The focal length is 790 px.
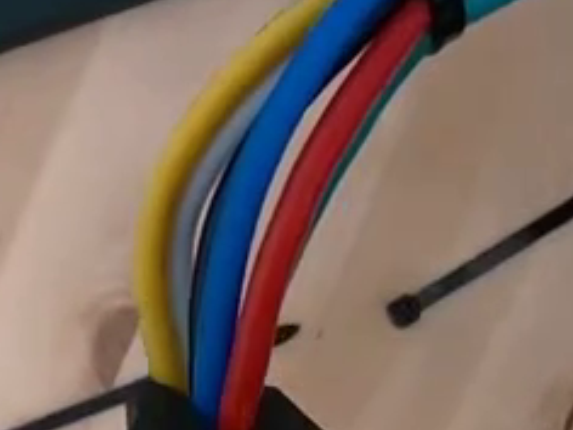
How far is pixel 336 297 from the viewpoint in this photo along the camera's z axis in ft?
0.707

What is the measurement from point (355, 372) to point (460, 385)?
27mm

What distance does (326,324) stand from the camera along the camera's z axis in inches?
8.45

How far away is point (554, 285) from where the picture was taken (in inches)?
8.43

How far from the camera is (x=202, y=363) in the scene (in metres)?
0.092

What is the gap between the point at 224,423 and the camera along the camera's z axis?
9.0cm

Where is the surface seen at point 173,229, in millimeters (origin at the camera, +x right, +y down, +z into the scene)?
(-15, 2, 100)

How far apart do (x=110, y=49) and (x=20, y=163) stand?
0.042 metres

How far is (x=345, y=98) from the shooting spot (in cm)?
9.8

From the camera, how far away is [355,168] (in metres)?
0.220

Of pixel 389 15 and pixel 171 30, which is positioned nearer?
pixel 389 15

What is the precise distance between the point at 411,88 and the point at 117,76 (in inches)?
3.18

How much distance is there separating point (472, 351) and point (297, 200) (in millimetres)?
133

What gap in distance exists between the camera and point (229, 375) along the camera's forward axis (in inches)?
3.59

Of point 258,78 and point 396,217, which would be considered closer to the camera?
point 258,78

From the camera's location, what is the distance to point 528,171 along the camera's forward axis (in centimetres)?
21.8

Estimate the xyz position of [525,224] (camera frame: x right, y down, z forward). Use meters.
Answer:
(0.060, 0.003, 0.216)

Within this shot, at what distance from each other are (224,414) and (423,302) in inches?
5.07

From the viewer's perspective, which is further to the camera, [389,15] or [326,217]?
[326,217]

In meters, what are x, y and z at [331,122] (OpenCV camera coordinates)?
(0.005, -0.011, 0.097)

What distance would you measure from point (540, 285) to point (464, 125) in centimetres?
4.6
